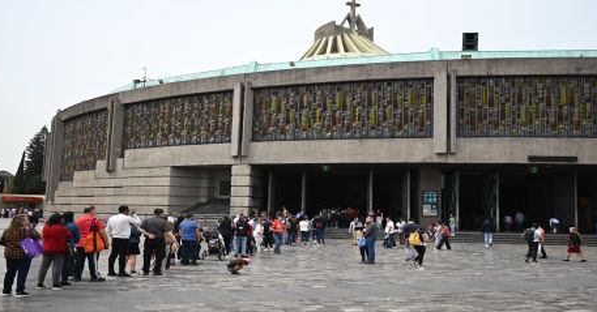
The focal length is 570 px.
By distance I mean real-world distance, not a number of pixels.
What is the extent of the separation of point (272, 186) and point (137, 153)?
32.6 ft

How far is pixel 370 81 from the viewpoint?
3296 centimetres

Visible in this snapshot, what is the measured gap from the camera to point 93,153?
4362cm

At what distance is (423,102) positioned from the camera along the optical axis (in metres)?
32.0

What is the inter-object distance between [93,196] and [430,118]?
25.2 metres

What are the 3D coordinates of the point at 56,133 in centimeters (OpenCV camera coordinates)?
(-2111, -194, 4955)

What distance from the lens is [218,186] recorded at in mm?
39371

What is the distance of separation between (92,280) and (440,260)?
1183 centimetres

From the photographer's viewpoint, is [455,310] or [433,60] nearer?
[455,310]

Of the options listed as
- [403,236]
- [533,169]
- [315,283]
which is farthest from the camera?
[533,169]

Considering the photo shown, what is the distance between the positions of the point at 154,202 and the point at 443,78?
19.9 metres

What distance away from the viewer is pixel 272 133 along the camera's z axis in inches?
1370

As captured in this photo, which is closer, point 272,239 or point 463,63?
point 272,239

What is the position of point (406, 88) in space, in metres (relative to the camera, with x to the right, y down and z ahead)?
(6.14, -3.85, 32.48)

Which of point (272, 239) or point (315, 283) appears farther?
point (272, 239)

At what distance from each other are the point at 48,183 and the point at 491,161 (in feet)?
121

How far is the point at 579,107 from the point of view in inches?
1216

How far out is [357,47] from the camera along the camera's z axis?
157 feet

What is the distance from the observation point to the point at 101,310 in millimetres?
8449

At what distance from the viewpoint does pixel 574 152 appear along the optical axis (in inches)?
1195

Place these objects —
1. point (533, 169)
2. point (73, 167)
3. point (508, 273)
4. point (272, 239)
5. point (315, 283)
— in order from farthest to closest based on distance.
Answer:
1. point (73, 167)
2. point (533, 169)
3. point (272, 239)
4. point (508, 273)
5. point (315, 283)

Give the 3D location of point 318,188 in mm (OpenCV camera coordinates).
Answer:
(1344, 2252, 39347)

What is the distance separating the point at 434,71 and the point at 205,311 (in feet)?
84.3
